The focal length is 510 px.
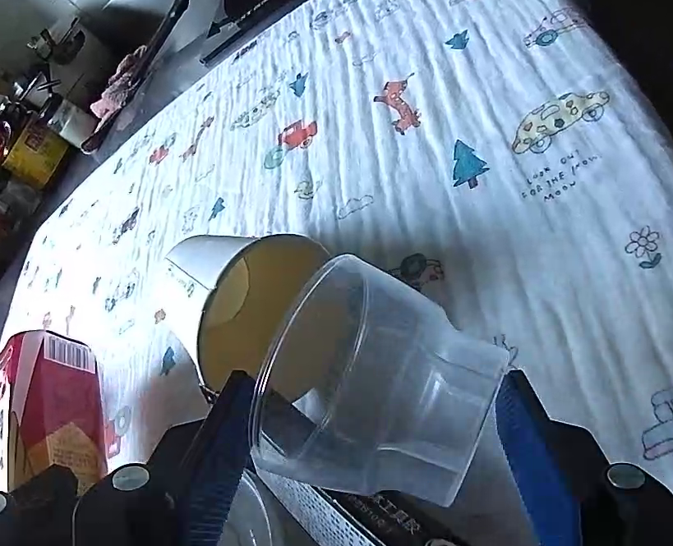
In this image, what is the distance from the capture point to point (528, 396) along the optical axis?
0.101 metres

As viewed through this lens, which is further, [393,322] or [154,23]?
[154,23]

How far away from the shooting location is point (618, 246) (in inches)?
6.29

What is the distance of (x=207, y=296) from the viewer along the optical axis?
0.595ft

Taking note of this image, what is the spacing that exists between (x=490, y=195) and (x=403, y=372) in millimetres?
113

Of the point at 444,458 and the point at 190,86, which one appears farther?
the point at 190,86

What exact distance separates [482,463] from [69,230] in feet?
1.927

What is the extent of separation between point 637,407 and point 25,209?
1.025 meters

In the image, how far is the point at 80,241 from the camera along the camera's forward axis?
53.0 cm

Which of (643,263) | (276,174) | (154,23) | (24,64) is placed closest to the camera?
(643,263)

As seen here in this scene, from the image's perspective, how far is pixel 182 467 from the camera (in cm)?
8.3

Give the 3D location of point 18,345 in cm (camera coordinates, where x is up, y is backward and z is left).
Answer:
(-4.2, -24.5, 18.1)

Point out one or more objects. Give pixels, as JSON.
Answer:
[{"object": "clear plastic cup", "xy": [375, 384]}]

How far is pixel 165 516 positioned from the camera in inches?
2.82

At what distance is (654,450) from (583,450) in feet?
0.221

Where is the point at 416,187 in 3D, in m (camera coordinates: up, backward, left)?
(0.041, -0.237, -0.038)

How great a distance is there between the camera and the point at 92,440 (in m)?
0.244

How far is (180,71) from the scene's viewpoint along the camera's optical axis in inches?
24.65
